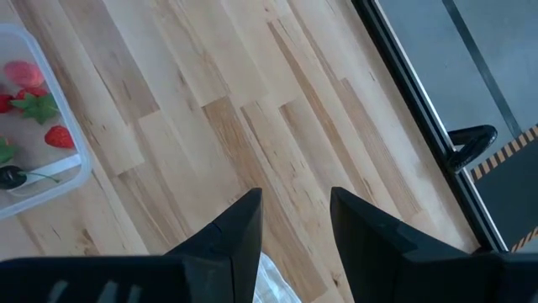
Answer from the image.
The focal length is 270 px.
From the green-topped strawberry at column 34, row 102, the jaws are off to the right as seen in the photo.
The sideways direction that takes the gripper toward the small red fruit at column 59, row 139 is left.
